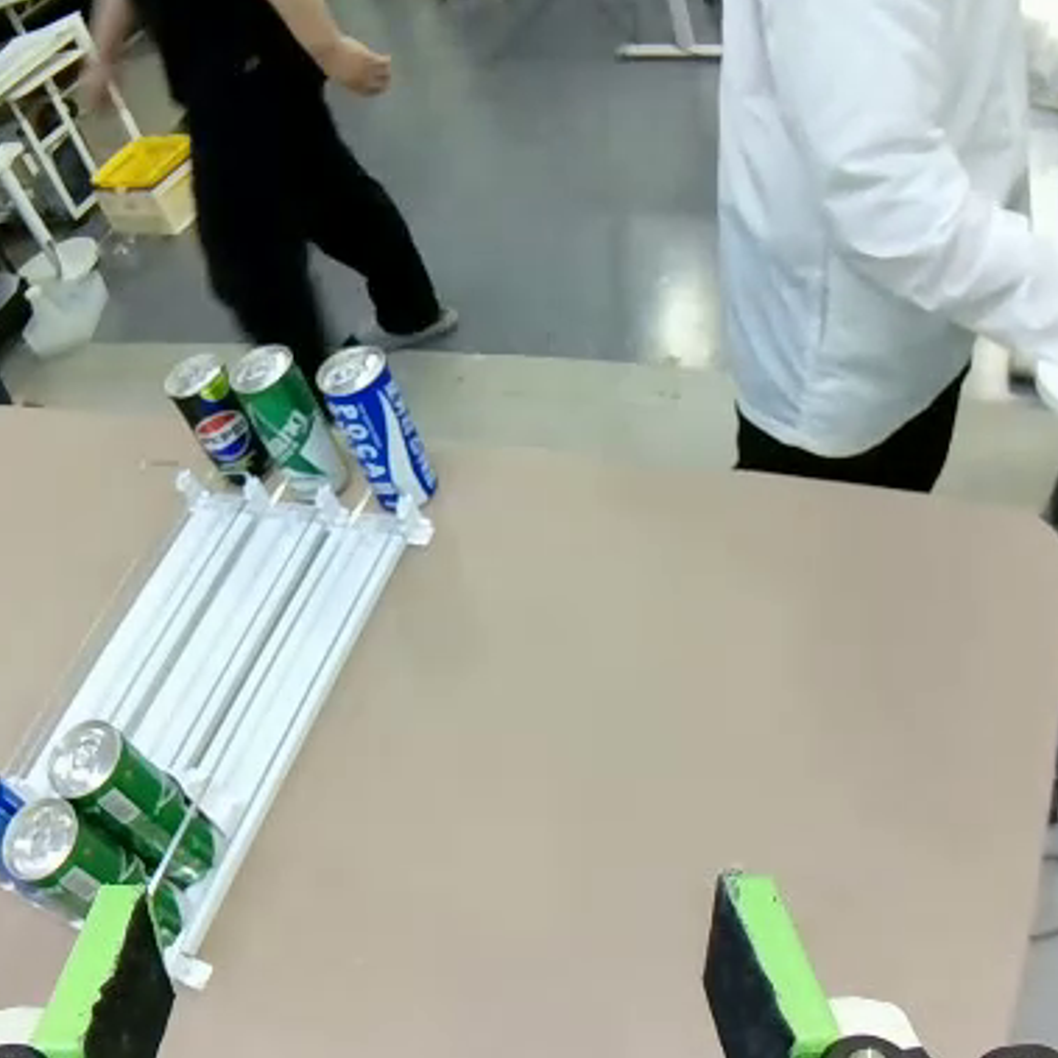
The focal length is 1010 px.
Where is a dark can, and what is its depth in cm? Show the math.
Pixel: (199, 389)
Endpoints: (185, 360), (242, 475)
Span in pixels = √((242 − 185)² + (475 − 360)²) = 128 px
Real span ≈ 10.8 cm
Depth = focal length × real span / span in pixels = 1010 × 10.8 / 128 = 85.2 cm
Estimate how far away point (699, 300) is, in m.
2.28
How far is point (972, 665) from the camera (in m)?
0.58
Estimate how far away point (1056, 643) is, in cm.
56.8
